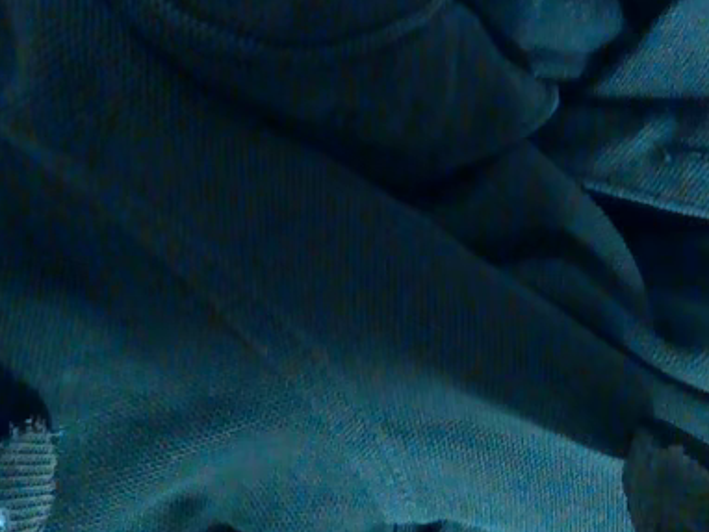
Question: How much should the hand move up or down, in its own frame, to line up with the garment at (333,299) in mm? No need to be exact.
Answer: 21 millimeters up

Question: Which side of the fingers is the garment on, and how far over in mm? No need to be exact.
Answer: 1 millimeter right

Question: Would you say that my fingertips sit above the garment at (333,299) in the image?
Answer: no

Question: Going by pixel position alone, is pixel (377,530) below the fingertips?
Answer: yes

